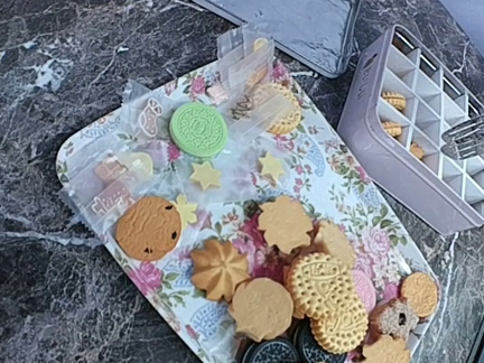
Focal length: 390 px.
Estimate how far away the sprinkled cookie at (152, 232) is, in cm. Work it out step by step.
Real span ≈ 3.8 cm
Edge pixels: (132, 206), (168, 252)
Span in pixels = √((168 - 132)² + (252 - 206)²) = 58 px
Depth = focal length × real span / span in pixels = 390 × 3.8 / 58 = 25.6 cm
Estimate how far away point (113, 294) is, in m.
0.222
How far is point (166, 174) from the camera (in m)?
0.252
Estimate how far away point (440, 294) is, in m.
0.376
